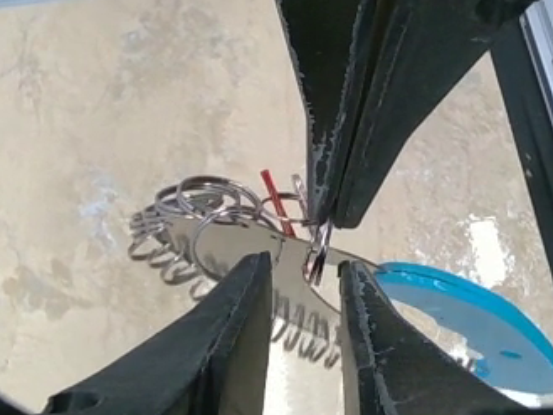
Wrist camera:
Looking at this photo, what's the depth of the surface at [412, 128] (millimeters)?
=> 125 millimetres
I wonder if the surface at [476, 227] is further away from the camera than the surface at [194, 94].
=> No
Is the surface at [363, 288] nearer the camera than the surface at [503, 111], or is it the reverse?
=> The surface at [363, 288]
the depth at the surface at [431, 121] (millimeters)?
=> 534 millimetres
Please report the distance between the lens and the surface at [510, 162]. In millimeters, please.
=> 512 millimetres
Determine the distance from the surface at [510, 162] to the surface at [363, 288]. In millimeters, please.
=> 429 millimetres
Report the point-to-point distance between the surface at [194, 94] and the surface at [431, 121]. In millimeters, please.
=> 205 millimetres
